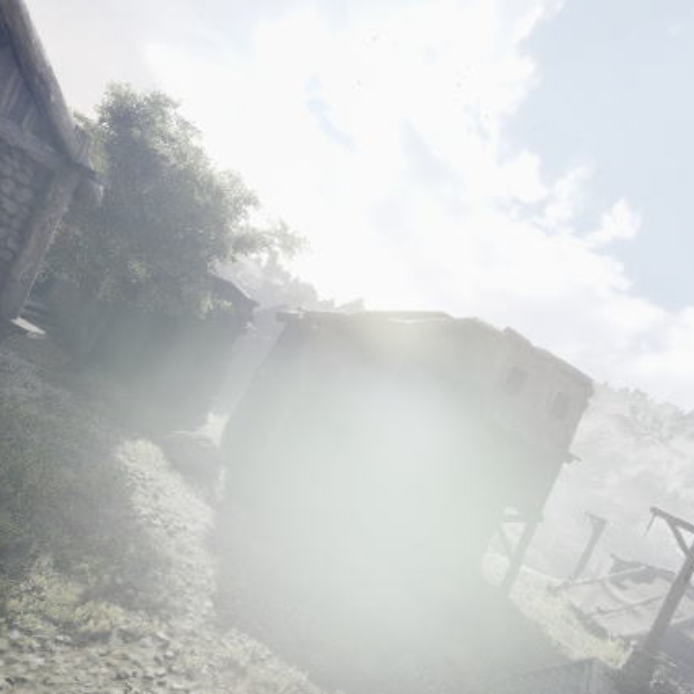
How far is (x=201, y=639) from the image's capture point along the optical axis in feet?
32.6

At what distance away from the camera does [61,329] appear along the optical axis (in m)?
27.7

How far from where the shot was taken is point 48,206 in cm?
952

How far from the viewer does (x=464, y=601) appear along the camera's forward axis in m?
16.5

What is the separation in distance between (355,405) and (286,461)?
4319mm

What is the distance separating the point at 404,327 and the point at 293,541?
844cm

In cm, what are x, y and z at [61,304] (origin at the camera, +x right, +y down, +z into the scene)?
(-1405, -203, 2795)

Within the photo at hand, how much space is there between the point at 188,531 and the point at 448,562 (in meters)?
11.4

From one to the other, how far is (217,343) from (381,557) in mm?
16692

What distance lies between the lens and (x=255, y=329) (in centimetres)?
4334

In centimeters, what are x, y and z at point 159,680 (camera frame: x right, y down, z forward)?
(-289, 525, 837)

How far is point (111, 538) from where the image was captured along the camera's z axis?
38.1 feet

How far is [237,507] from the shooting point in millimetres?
17091

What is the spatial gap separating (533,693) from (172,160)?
19.3 metres

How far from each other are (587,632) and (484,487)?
861cm

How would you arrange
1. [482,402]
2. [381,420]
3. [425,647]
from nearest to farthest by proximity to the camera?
1. [425,647]
2. [482,402]
3. [381,420]

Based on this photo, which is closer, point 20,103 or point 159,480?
point 20,103

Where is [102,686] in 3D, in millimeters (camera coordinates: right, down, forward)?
(-3498, 4949, 7832)

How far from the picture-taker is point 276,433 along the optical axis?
61.0 feet

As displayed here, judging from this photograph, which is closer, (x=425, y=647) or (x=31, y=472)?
(x=31, y=472)

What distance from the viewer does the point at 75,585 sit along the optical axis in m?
9.88

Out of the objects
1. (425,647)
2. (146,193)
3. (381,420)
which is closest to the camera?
(425,647)

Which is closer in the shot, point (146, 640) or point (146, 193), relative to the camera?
point (146, 640)
